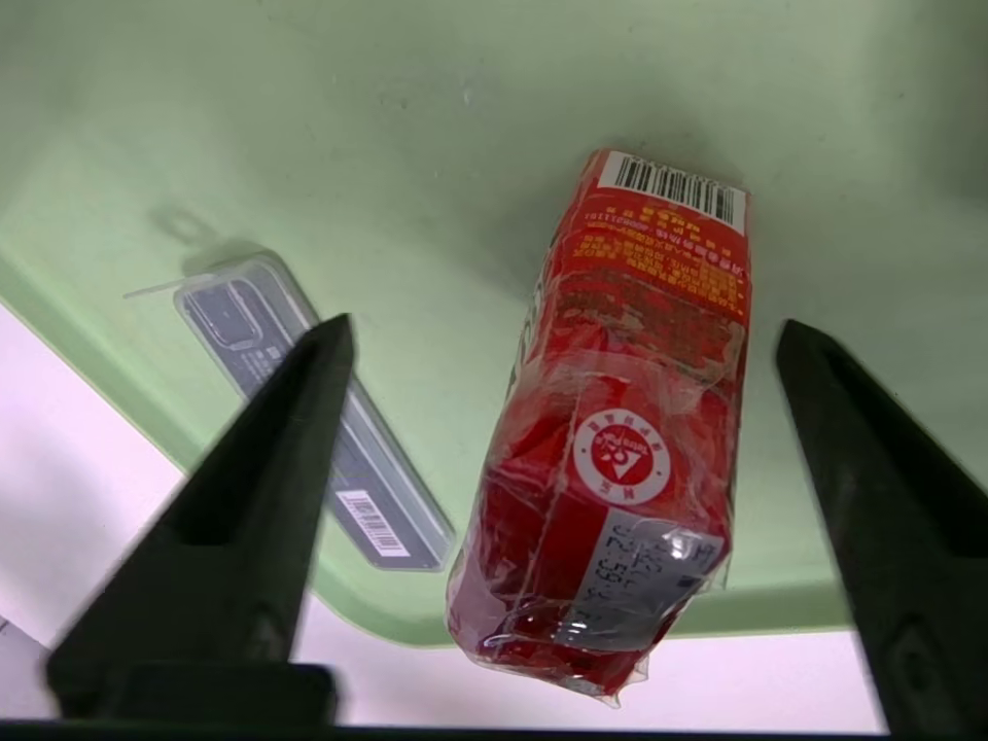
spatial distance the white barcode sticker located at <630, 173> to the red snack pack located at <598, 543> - 7.4 cm
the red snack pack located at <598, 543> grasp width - 3.0 cm
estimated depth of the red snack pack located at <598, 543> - 7.6 cm
